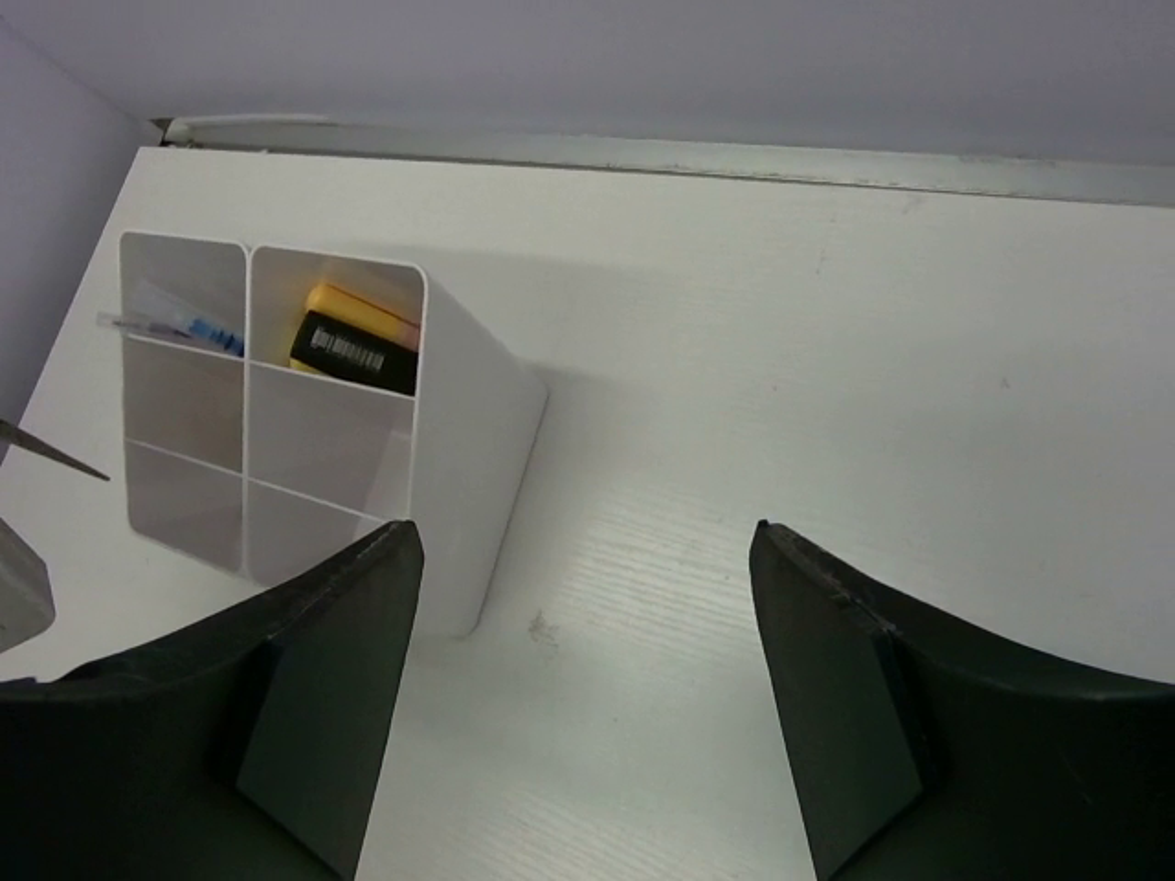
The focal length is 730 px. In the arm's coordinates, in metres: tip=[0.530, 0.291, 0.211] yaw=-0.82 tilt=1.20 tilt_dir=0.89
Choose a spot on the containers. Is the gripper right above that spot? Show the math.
Containers: at (459, 423)
Going straight down, the gripper lands at: (742, 615)
Gap right in the picture ≈ -0.105 m
Gap up in the picture ≈ 0.078 m
Picture right, in the arm's axes = (cos(yaw), sin(yaw)) = (cos(-0.82), sin(-0.82)) = (0.682, -0.731)
Picture up, in the arm's axes = (-sin(yaw), cos(yaw)) = (0.731, 0.682)
Move = gap right · picture right + gap up · picture up = -0.105 · (0.682, -0.731) + 0.078 · (0.731, 0.682) = (-0.015, 0.130) m
Target = tip + move = (0.530, 0.291) + (-0.015, 0.130) = (0.515, 0.421) m
Distance to move = √((-0.015)² + 0.130²) = 0.131 m
Lined up (within 0.02 m)? 0.131 ≥ 0.02, so no
